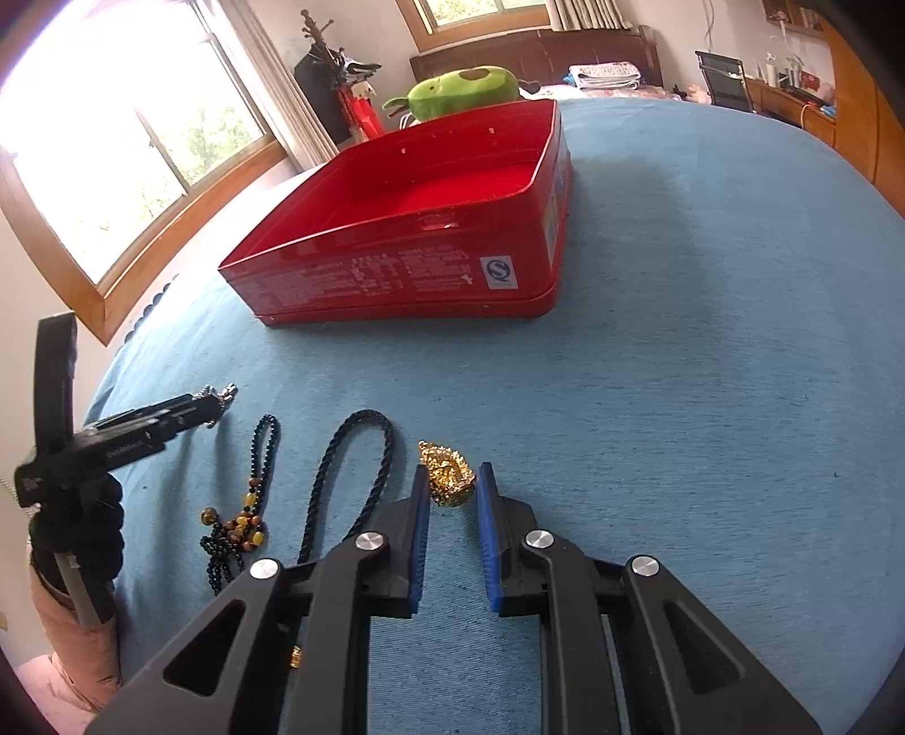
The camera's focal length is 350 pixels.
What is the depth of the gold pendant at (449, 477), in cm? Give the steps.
Real size ~ 2.5 cm
Opposite edges: (440, 445), (458, 505)
Size in the image = sqrt((458 - 440)**2 + (505 - 445)**2) = 63 px
Distance from the camera = focal length * real size / size in the image = 350 * 2.5 / 63 = 13.9 cm
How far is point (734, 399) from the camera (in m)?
0.11
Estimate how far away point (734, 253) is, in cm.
14.9
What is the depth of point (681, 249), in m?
0.17
